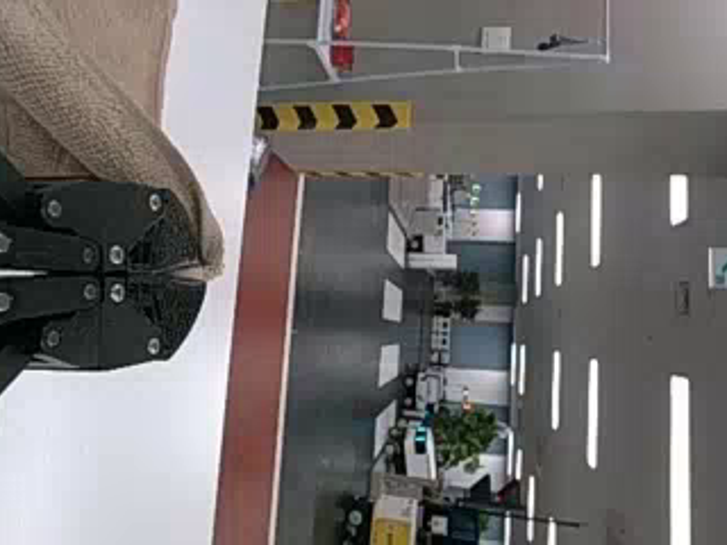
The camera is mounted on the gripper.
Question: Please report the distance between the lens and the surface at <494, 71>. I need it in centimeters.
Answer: 201.6 centimeters

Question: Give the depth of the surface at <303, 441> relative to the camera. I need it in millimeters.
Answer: 3570 millimeters

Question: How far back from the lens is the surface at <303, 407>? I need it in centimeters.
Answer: 353.9 centimeters

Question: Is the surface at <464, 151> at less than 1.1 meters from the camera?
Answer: no

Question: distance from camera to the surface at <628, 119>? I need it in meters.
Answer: 2.051 meters

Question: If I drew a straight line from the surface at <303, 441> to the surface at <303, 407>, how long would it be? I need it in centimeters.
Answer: 25.7 centimeters

